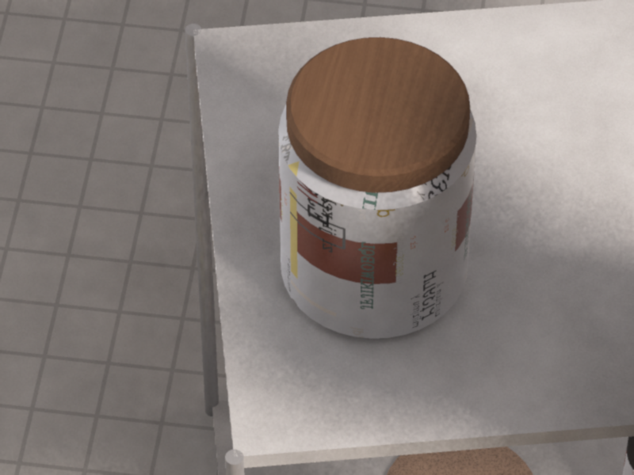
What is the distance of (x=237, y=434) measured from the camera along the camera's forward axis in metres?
1.267

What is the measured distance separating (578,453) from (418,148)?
0.466m

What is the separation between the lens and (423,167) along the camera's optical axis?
1.211 meters

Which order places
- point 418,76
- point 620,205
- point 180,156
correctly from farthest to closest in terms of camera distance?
point 180,156 > point 620,205 > point 418,76

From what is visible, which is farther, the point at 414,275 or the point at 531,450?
the point at 531,450

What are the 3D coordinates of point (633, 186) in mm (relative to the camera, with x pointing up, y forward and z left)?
(24, 1354, -148)

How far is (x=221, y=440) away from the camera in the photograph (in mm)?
1646

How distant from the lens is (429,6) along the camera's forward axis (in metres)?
1.865

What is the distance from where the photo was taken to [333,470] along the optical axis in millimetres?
1633

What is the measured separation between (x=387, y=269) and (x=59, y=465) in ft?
1.463

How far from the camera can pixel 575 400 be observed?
4.194 ft

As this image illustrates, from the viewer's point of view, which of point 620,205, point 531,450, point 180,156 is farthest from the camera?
point 180,156

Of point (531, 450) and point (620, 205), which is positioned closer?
point (620, 205)

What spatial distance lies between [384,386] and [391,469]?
1.153 ft

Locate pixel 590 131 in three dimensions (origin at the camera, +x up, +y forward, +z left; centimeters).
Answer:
(5.0, 137.5, -12.9)

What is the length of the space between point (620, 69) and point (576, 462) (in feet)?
1.034

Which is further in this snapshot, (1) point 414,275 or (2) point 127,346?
(2) point 127,346

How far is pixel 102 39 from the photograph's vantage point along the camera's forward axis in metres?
1.848

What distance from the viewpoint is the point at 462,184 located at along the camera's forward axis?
1238 mm

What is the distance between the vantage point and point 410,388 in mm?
1282

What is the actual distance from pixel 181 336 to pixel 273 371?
16.48 inches

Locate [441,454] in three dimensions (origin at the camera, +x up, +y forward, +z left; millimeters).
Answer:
(-122, 1635, -70)

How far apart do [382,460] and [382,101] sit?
44.6 cm
